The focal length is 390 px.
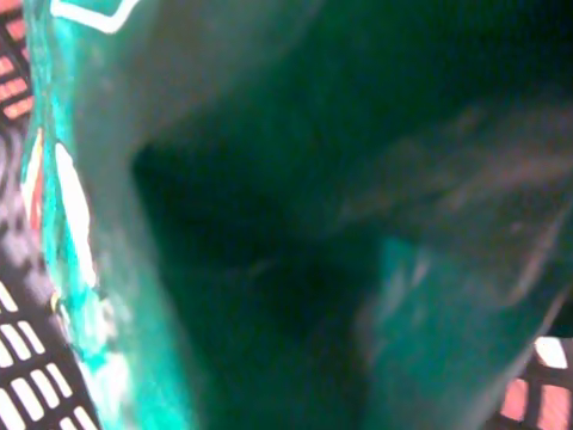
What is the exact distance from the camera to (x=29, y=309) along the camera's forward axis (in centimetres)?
28.9

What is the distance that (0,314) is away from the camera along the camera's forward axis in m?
0.255

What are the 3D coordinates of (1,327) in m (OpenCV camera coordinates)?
(-0.187, 0.074, 0.246)

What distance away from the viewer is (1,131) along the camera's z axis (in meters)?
0.301

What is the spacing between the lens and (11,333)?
0.251 meters

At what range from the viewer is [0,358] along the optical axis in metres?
0.226

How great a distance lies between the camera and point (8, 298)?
276 millimetres

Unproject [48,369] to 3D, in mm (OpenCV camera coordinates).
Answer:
(-168, 109, 266)

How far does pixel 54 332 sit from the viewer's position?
11.45 inches

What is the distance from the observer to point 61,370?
27.8cm

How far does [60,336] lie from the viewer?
0.958ft
